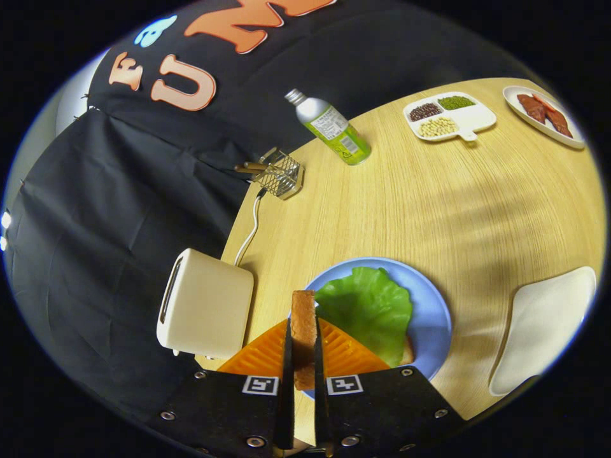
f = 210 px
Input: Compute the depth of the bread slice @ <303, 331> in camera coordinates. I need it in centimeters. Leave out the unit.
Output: 11.9
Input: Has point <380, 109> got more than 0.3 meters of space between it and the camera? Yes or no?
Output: Yes.
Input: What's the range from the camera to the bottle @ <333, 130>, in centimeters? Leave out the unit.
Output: 30.9
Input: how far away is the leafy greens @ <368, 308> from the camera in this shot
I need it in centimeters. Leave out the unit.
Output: 19.3
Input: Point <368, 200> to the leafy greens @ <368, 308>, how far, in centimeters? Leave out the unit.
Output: 19.1
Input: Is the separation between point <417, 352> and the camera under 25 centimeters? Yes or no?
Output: Yes.
